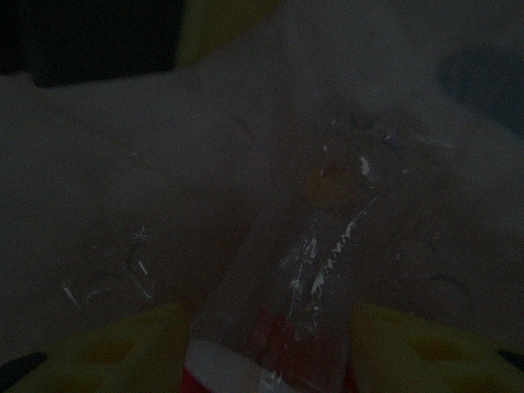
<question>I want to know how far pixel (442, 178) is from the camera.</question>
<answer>146 mm.</answer>
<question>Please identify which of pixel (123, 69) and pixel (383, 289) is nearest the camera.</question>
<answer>Pixel (123, 69).</answer>
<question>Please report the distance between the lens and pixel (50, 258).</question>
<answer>159 mm.</answer>
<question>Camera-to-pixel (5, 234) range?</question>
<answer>140 mm.</answer>
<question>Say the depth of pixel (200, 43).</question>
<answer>78 mm.</answer>
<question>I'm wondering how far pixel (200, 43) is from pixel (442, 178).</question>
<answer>122 mm.</answer>
